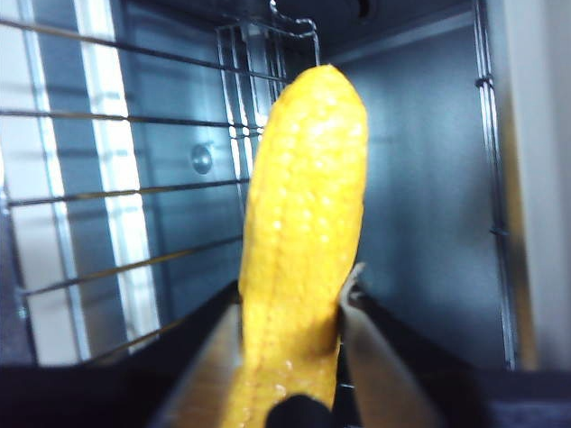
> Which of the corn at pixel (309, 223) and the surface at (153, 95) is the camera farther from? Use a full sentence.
Between the surface at (153, 95) and the corn at pixel (309, 223), the one that lies farther from the camera is the surface at (153, 95).
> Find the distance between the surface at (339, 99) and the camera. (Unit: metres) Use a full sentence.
From the lens, the surface at (339, 99) is about 0.108 m away.
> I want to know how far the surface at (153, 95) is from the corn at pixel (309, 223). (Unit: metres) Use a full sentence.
In the real scene, the surface at (153, 95) and the corn at pixel (309, 223) are separated by 0.157 m, point to point.
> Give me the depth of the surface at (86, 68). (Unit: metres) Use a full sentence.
The distance between the lens and the surface at (86, 68) is 0.197 m.
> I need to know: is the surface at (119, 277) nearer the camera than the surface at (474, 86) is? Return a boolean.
true
